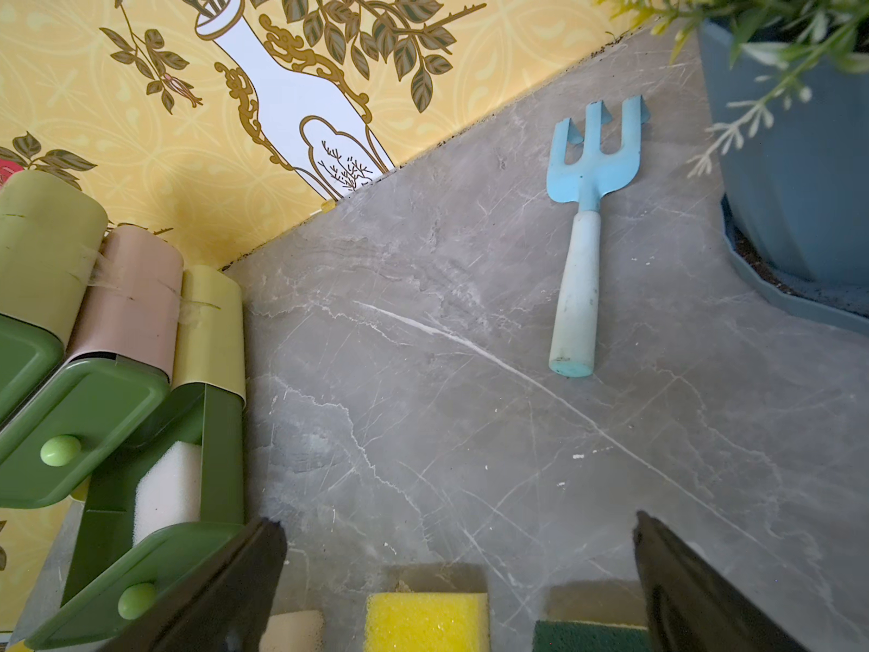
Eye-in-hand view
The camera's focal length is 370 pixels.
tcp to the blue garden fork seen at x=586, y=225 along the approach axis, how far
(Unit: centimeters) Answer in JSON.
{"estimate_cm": 18.4}
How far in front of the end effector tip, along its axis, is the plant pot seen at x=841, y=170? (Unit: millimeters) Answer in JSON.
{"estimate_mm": 66}
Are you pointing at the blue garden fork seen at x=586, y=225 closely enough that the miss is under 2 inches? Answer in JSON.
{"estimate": false}
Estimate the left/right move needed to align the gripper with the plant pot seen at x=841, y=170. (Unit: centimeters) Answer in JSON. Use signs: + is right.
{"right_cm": 12.7}
